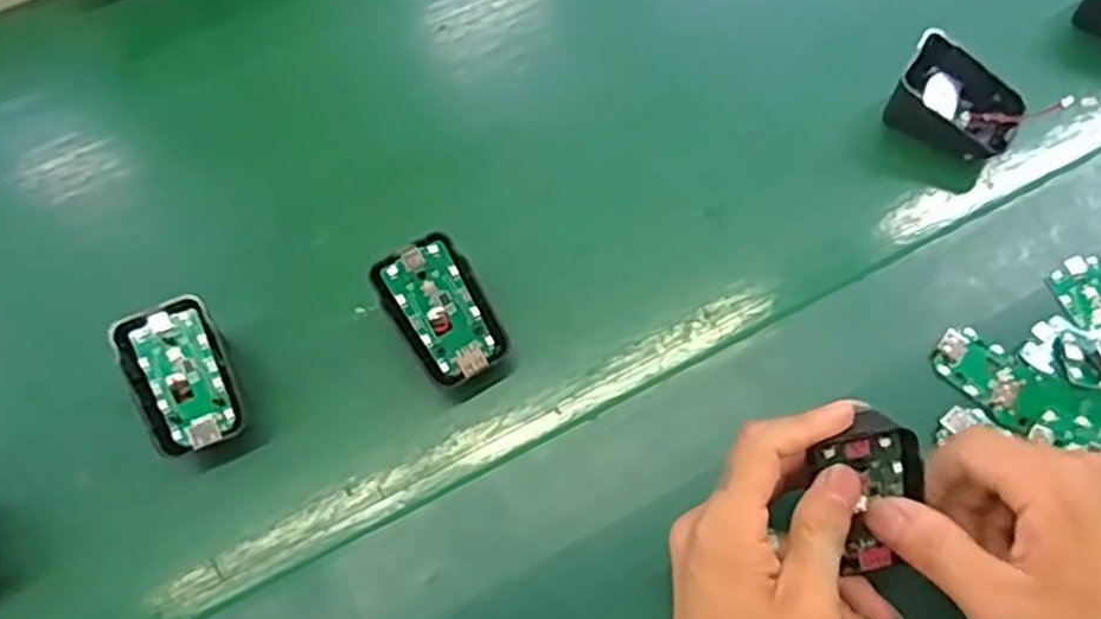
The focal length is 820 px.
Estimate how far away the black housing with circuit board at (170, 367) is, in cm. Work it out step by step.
Edge pixels: (153, 308), (210, 453)
Actual size ≈ 7.4 cm
Apparent size = √((210 − 153)² + (453 − 308)²) = 156 px
Distance from the camera = focal length × actual size ÷ apparent size = 820 × 7.4 ÷ 156 = 38.9 cm
